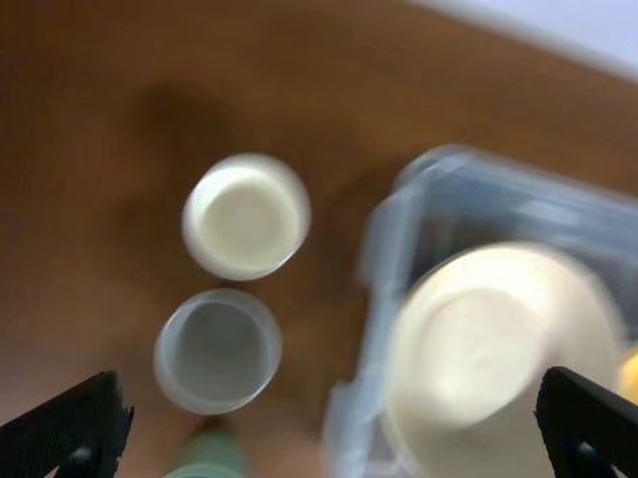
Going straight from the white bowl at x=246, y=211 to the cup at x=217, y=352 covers 12 cm.
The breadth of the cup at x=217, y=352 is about 11 cm.
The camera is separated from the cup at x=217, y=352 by 36 cm.
